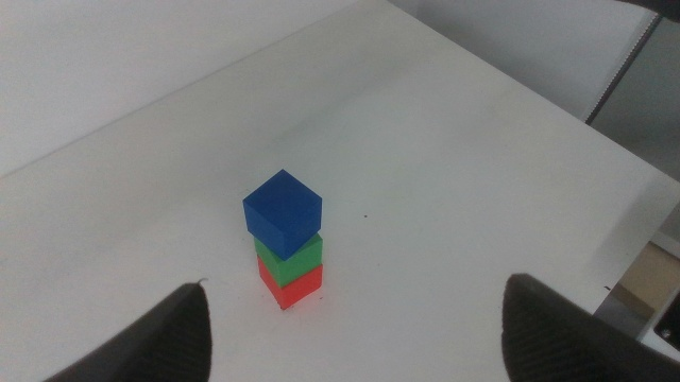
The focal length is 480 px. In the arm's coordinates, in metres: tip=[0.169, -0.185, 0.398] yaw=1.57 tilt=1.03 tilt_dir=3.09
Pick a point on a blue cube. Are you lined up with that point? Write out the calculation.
Blue cube: pixel (283, 215)
Where the gripper would land if it went straight down: below the picture
Error right in the picture: about -0.038 m
Error up in the picture: about 0.186 m
Picture right, in the arm's axes = (cos(yaw), sin(yaw)) = (cos(1.57), sin(1.57)) = (0.001, 1.000)
Picture up, in the arm's axes = (-sin(yaw), cos(yaw)) = (-1.000, 0.001)
Move = error right * picture right + error up * picture up = -0.038 * (0.001, 1.000) + 0.186 * (-1.000, 0.001) = (-0.186, -0.038) m
Target = tip + move = (0.169, -0.185) + (-0.186, -0.038) = (-0.017, -0.223) m
Length of the move = sqrt((-0.186)^2 + (-0.038)^2) = 0.190 m
Lined up (within 0.02 m)? 0.190 >= 0.02, so no
